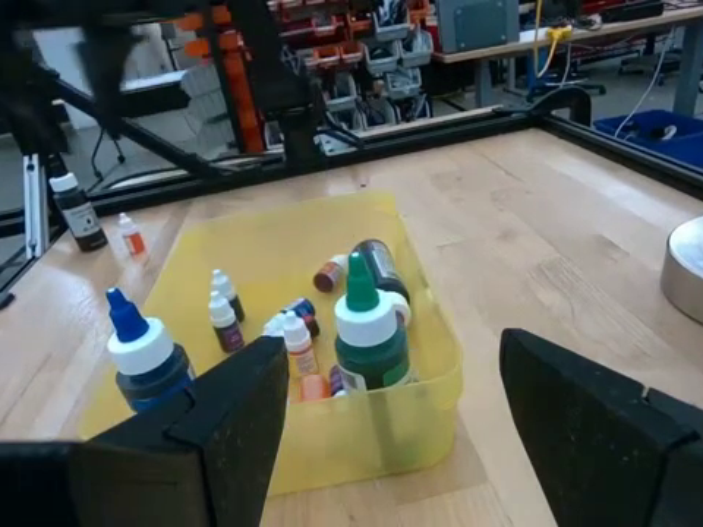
the tray @ <431, 388> z distance from camera:
8.0 inches.
shallower of point <104, 37> and point <355, 186>:
Point <104, 37>.
camera-to-point <670, 123> distance:
84.9 inches.
point <659, 192> z-depth:
18.4 inches.
sensor-to-point <604, 417> distance:
2.7 inches.
